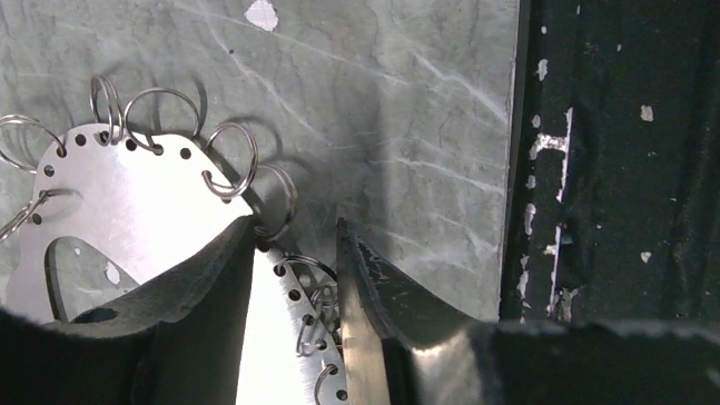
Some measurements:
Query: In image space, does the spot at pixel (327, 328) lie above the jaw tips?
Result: no
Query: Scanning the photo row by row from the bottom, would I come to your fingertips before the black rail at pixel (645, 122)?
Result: yes
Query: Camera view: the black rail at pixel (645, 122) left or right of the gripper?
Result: right
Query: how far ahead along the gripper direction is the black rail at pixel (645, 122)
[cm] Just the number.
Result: 1.1
